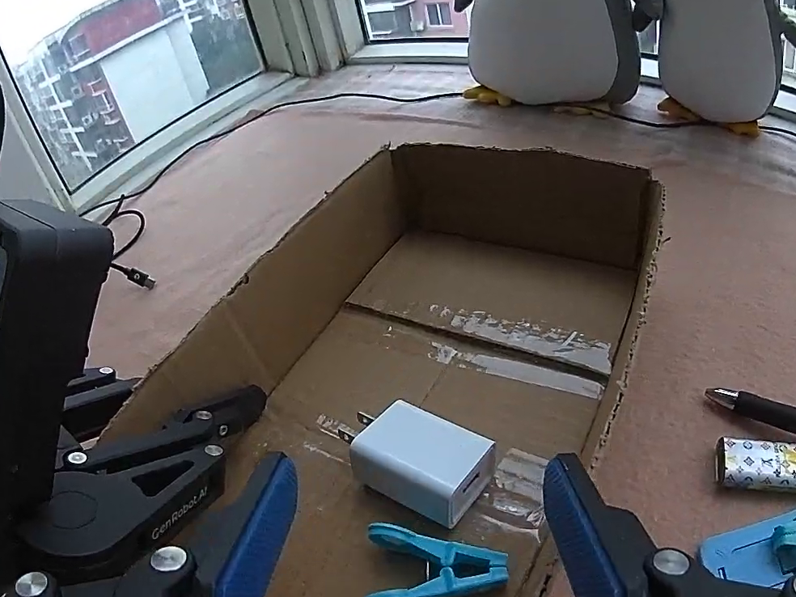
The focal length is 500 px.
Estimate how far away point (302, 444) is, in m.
0.228
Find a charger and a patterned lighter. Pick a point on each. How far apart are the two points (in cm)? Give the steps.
Charger: pixel (425, 472), depth ≈ 17.6 cm
Patterned lighter: pixel (789, 463), depth ≈ 16.4 cm
Gap across the image ≈ 15.5 cm
Depth gap = 17.6 − 16.4 = 1.2 cm
Straight-line distance = √(gap across the image² + depth gap²) = √(15.5² + 1.2²) = 15.5 cm
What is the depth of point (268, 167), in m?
0.462
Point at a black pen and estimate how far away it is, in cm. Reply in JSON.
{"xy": [781, 411], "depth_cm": 18.0}
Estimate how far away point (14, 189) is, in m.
0.386
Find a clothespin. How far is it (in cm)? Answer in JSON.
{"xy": [441, 569], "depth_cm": 16.0}
